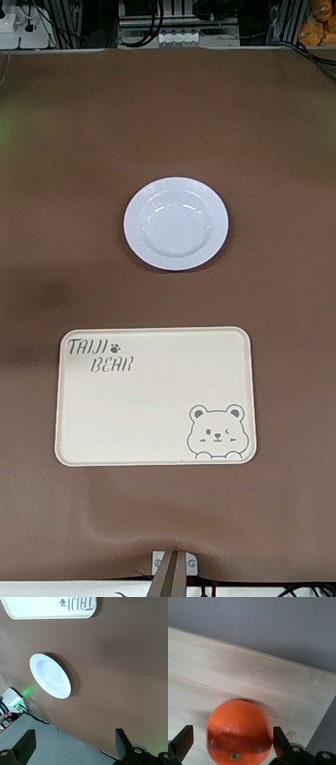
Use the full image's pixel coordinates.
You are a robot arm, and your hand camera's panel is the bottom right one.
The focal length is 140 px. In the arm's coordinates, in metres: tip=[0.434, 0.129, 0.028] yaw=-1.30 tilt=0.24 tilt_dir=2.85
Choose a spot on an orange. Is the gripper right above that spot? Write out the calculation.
Orange: at (239, 731)
Going straight down, the gripper lands at: (233, 733)
Error right in the picture: about 0.012 m
Error up in the picture: about 0.024 m
Picture right, in the arm's axes = (cos(yaw), sin(yaw)) = (cos(-1.30), sin(-1.30)) = (0.267, -0.964)
Picture up, in the arm's axes = (-sin(yaw), cos(yaw)) = (0.964, 0.267)
Move = error right * picture right + error up * picture up = 0.012 * (0.267, -0.964) + 0.024 * (0.964, 0.267) = (0.026, -0.005) m
Goal = tip + move = (0.434, 0.129) + (0.026, -0.005) = (0.460, 0.124) m
Distance to move = sqrt(0.026^2 + (-0.005)^2) = 0.026 m
Lined up (within 0.02 m)? 0.026 >= 0.02, so no
